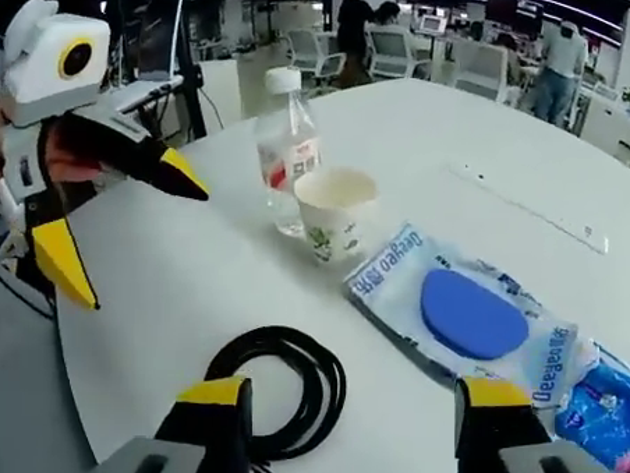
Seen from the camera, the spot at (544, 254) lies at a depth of 272 millimetres.
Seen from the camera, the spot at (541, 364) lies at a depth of 169 millimetres.
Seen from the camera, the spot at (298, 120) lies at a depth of 248 millimetres.
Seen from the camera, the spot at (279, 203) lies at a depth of 298 millimetres.
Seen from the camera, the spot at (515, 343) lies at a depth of 190 millimetres.
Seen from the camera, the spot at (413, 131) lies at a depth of 537 millimetres.
